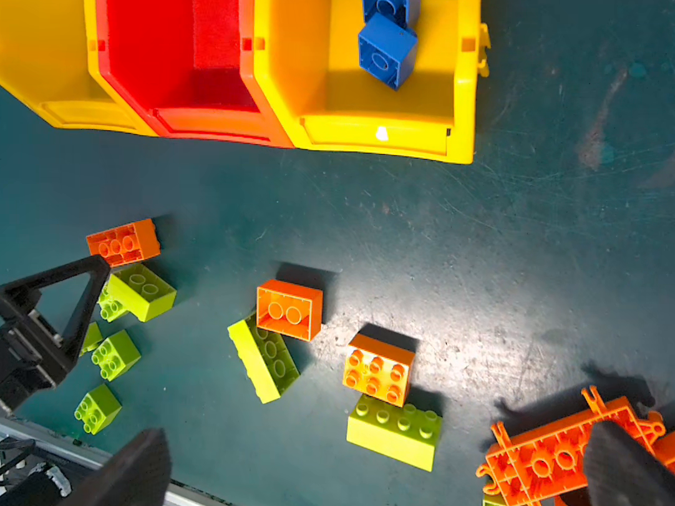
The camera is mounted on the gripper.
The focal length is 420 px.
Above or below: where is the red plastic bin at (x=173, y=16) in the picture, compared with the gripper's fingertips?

The red plastic bin at (x=173, y=16) appears above the gripper's fingertips in the picture.

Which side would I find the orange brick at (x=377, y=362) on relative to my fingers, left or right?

The answer is right.

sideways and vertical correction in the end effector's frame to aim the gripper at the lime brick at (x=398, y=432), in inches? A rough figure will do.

Move 1 inch right and 7 inches down.

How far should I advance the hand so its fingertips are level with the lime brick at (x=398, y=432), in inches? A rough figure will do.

I'd say 5 inches.

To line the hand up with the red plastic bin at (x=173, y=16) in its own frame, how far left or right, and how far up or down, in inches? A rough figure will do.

Go 5 inches left and 3 inches up.

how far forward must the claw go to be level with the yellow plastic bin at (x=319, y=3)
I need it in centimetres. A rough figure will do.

24 centimetres.

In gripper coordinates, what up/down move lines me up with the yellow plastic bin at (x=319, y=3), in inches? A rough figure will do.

The gripper should go 3 inches up.

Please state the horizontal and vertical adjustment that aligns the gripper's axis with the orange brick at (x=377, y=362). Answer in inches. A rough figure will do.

It's 1 inch right and 6 inches down.

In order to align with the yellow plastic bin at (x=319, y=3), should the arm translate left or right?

My answer: left.

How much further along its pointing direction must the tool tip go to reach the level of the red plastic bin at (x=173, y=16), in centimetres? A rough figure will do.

I'd say 28 centimetres.

